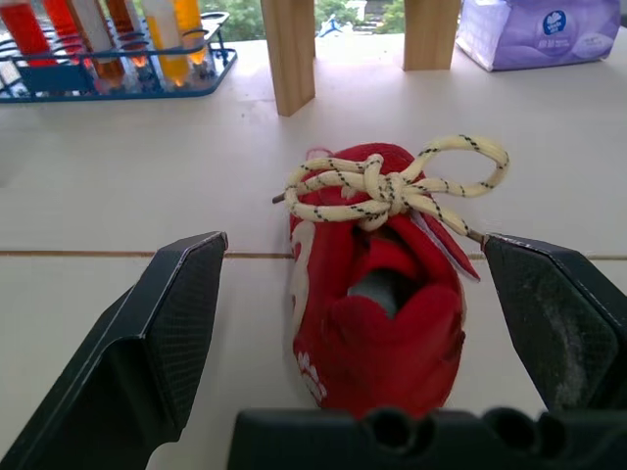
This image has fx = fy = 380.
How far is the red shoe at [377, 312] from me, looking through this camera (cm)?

The red shoe at [377, 312] sits about 10.9cm away.

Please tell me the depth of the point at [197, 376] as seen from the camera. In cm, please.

It's about 7.7cm away.

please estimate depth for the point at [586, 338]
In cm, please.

Somewhere near 6.4cm.

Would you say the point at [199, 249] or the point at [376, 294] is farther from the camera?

The point at [376, 294] is the more distant one.

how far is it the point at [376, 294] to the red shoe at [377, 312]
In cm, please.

Estimated: 1.5cm.

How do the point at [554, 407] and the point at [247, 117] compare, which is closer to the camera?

That's the point at [554, 407].

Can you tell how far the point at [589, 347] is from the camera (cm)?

About 6.3cm.

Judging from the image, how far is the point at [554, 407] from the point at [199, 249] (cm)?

Estimated: 7.7cm.

